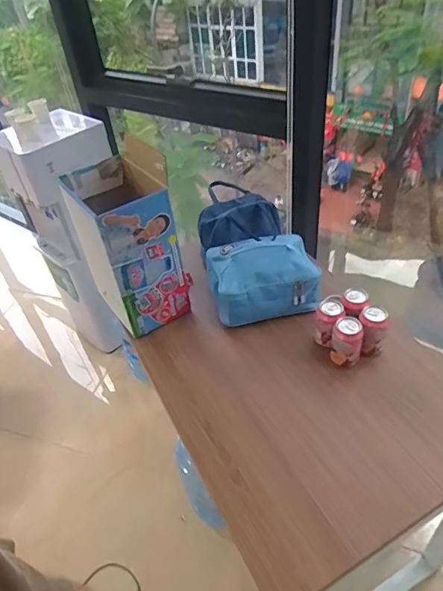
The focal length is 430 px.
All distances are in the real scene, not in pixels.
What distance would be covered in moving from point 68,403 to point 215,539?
0.885 meters

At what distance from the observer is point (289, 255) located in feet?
3.566

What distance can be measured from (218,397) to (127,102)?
1265 mm

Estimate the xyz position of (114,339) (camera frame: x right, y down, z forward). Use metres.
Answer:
(-0.501, 0.208, 2.010)

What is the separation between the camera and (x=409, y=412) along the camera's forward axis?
91.0 cm

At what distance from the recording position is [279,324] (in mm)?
1095

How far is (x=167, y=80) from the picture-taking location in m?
1.601

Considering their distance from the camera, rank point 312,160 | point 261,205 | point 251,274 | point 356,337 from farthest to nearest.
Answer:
point 312,160, point 261,205, point 251,274, point 356,337

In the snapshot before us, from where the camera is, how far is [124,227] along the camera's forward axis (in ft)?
3.041

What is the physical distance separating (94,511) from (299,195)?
1409 millimetres

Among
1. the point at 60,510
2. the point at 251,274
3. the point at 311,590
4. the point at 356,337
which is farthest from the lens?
the point at 60,510

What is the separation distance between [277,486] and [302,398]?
19.5cm

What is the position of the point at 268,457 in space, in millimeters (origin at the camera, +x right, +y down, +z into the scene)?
(95, 322, 858)

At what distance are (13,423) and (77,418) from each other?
0.294m

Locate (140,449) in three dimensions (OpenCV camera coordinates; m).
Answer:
(-0.323, 0.615, 1.716)

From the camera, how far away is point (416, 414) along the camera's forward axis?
90.8cm

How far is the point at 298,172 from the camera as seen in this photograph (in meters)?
1.418

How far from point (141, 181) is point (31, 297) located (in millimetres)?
1700

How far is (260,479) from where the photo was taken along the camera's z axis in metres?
0.832

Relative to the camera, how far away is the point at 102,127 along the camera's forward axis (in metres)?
1.657

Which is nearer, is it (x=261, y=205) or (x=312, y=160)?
(x=261, y=205)

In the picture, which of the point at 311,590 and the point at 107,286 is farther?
the point at 107,286

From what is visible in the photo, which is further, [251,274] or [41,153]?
[41,153]
